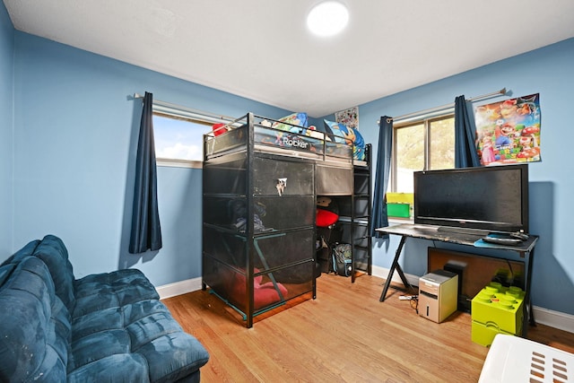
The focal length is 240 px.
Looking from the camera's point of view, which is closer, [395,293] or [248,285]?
[248,285]

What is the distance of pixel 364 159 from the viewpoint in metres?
3.39

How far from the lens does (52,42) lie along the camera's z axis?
6.82 ft

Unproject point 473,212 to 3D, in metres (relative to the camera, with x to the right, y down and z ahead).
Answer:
(1.80, 0.20, 2.35)

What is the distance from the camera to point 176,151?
9.11 feet

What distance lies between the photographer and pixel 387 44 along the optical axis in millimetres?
2094

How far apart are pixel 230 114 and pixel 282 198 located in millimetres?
1483

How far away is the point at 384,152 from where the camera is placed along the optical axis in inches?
122

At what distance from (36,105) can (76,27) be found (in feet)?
2.38

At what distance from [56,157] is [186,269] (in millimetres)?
1602

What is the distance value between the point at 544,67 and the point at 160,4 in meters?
3.18

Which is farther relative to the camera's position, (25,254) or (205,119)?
(205,119)

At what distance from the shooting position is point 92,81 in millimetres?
2248

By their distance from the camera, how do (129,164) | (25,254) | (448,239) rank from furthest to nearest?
(129,164), (448,239), (25,254)

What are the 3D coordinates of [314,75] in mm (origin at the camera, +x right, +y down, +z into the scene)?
(303, -1282, 2693)

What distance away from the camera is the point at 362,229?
3.51 metres

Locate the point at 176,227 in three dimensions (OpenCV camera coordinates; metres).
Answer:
(-1.24, 0.40, 2.72)

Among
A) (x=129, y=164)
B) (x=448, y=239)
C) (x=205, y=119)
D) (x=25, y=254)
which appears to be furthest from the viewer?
(x=205, y=119)

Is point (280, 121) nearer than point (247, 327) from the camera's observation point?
No

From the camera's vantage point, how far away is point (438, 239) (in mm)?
2078

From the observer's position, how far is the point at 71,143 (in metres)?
2.16

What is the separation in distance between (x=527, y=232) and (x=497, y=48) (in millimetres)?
1631

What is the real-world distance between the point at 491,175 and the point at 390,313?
1591 mm
